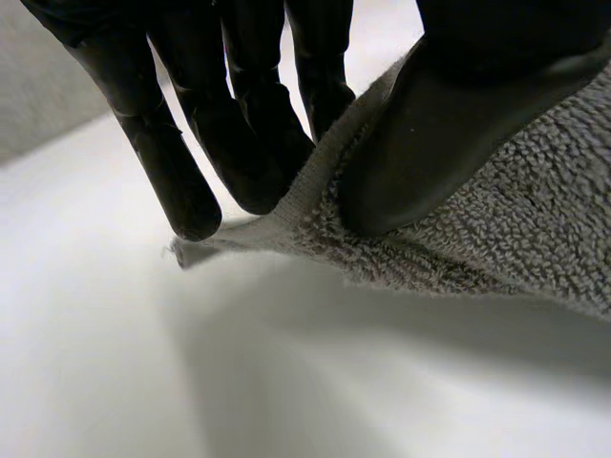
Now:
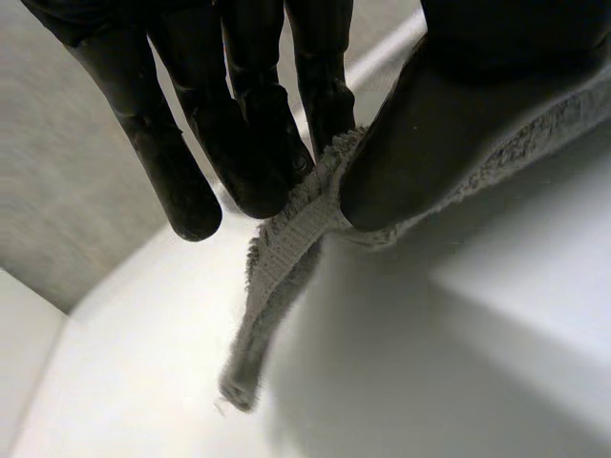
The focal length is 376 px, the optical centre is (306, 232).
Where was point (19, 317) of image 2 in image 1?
out of view
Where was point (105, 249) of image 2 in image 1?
out of view
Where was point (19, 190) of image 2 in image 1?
out of view
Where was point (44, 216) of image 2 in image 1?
out of view
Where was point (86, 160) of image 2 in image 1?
out of view
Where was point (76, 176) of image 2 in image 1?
out of view
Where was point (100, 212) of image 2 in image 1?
out of view
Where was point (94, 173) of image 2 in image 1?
out of view
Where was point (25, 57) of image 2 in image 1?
out of view
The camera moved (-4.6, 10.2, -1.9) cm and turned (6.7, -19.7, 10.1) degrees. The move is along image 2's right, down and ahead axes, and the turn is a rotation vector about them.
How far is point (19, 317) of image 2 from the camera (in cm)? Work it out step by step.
Same point in image 1: out of view, so can't triangulate
Depth by eye ≈ 50.6 cm
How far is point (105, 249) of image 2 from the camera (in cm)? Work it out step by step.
Same point in image 1: out of view, so can't triangulate
Depth by eye ≈ 60.2 cm
